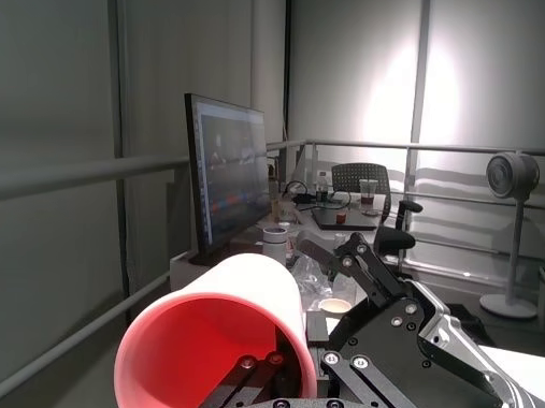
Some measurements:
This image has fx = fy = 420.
For the standing fan at column 510, row 178 and the monitor at column 230, row 173, which is farther from the camera?
The standing fan
For the point at column 244, row 384 and the point at column 168, row 1, which is farther from the camera?
The point at column 168, row 1
For the point at column 122, row 84 and the point at column 507, row 170, which is farther from the camera?
The point at column 507, row 170
For the point at column 248, row 25 and the point at column 20, row 359, which is farther from the camera?
The point at column 248, row 25
The monitor at column 230, row 173 is how far from the standing fan at column 510, row 178? A rough figure will do.
1.8 metres
quick q: the point at column 213, row 287 under 0.08 metres from the cam? Yes or no?
No
